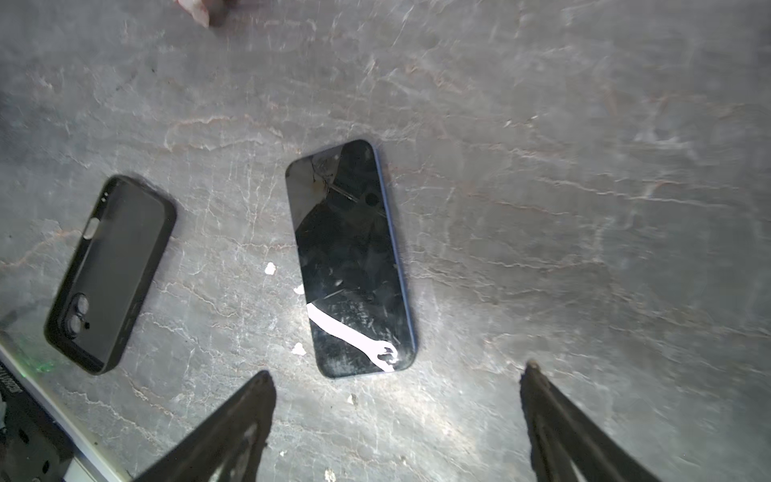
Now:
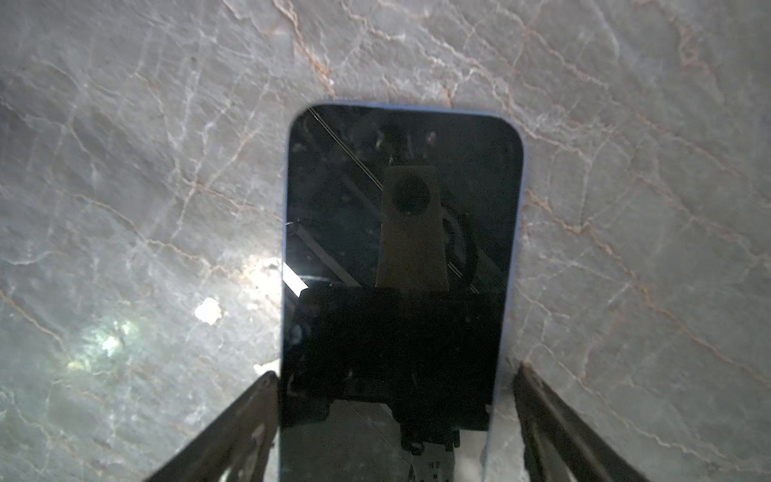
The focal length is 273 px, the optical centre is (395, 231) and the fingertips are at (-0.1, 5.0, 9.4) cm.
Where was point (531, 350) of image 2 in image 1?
[418, 237]
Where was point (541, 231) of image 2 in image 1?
[402, 178]
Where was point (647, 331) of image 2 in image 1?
[472, 207]
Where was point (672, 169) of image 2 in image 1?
[452, 128]
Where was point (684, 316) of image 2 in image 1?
[488, 193]
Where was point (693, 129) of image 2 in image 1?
[454, 109]
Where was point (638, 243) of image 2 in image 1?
[450, 166]
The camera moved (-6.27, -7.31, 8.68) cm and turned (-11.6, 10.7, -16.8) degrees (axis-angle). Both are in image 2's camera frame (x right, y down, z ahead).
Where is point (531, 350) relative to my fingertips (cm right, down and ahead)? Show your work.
In image 1: (418, 237)
Lens distortion: small
Without the rotation = (418, 237) rotated by (11.6, -10.7, 16.8) degrees = (373, 181)
Shift in y = 181 - 350 = -169 px
Pixels from centre = 181 - 231 = -50 px
Depth = (focal length × move down - pixels from centre × move ahead) / shift = (273 × (-7.31) - (-50) × 8.68) / (-169) = (-1995.63 - (-434)) / (-169) = -1561.63 / (-169) = 9.2 cm
Right of the camera ≈ 4.6 cm
Down from the camera ≈ 3.8 cm
Offset = (right, down, depth) - fingertips = (4.6, 3.8, 9.2) - (-0.1, 5.0, 9.4) = (4.7, -1.2, -0.2) cm
Between the fingers? maybe
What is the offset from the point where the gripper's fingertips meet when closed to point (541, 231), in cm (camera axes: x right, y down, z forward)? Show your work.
In image 1: (402, 178)
Lens distortion: small
Without the rotation = (402, 178) rotated by (11.6, -10.7, 16.8) degrees = (375, 114)
Shift in x = 375 - 541 = -166 px
Pixels from centre = 375 - 395 = -20 px
Depth = (focal length × move right - pixels from centre × move ahead) / shift = (273 × (-6.27) - (-20) × 8.68) / (-166) = (-1711.71 - (-173.6)) / (-166) = -1538.11 / (-166) = 9.3 cm
Right of the camera = (x - centre x) × depth / focal length = (541 - 395) × 9.3 / 273 = 5.0 cm
Down from the camera = (y - centre y) × depth / focal length = (231 - 231) × 9.3 / 273 = 0.0 cm
Offset = (right, down, depth) - fingertips = (5.0, 0.0, 9.3) - (-0.1, 5.0, 9.4) = (5.1, -5.0, -0.1) cm
Between the fingers? no
